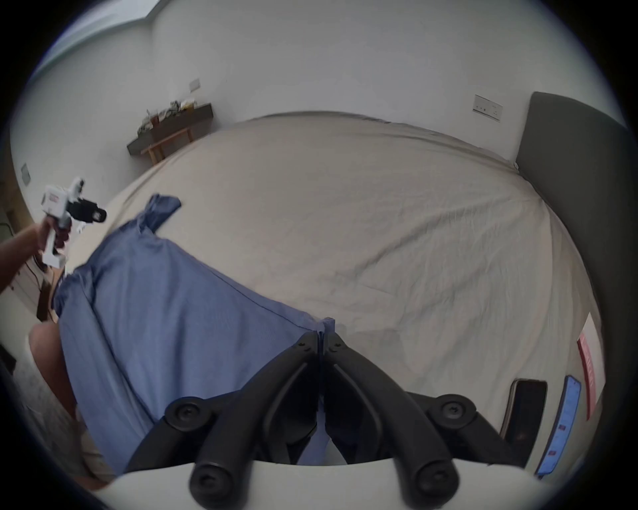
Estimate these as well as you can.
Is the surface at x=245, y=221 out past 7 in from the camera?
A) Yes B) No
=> A
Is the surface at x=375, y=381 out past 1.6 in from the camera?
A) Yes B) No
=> A
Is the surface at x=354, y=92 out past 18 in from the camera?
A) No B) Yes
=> B
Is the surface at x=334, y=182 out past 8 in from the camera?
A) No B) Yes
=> B
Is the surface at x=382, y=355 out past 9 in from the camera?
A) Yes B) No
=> B
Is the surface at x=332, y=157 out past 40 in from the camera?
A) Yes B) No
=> B
